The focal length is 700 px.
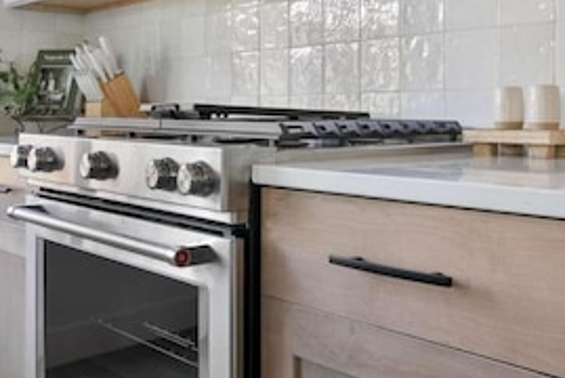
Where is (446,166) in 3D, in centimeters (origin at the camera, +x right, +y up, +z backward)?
(28, 4, -118)

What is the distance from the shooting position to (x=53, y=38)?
9.80 ft

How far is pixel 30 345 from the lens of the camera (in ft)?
5.76

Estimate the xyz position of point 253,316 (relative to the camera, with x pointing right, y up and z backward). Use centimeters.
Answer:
(-5, -21, -121)

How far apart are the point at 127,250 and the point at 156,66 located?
135cm

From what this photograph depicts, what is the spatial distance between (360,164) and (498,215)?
40cm

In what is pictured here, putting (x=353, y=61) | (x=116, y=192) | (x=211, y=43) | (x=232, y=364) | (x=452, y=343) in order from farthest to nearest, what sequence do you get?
(x=211, y=43), (x=353, y=61), (x=116, y=192), (x=232, y=364), (x=452, y=343)

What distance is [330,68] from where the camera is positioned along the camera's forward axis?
1.93 meters

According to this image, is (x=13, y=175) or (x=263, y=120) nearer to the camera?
(x=263, y=120)

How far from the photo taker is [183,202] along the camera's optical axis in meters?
1.25

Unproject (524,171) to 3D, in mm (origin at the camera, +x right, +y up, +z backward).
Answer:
(396, 31, -1124)

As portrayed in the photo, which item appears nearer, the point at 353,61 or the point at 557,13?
the point at 557,13

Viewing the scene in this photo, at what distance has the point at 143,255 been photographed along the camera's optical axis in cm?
131

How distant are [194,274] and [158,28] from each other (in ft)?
5.07

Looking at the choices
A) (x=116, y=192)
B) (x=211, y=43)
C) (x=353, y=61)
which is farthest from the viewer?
(x=211, y=43)

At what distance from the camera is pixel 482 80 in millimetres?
1589

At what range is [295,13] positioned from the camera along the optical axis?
2025 mm

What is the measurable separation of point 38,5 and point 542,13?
213 cm

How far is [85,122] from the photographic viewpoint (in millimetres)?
1596

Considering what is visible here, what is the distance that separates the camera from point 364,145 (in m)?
1.35

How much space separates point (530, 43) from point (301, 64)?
0.73 metres

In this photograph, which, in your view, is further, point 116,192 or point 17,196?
point 17,196

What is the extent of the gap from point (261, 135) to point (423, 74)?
63cm
